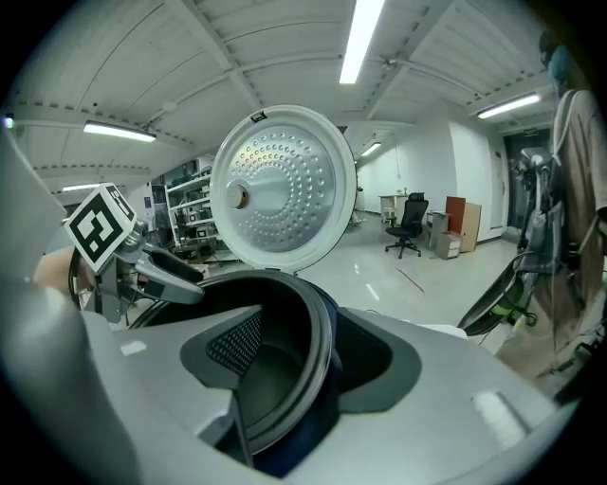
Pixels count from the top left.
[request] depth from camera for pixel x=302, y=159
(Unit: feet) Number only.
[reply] 0.6
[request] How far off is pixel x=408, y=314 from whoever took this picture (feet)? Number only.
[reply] 3.5
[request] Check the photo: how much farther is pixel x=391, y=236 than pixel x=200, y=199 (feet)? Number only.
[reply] 1.5
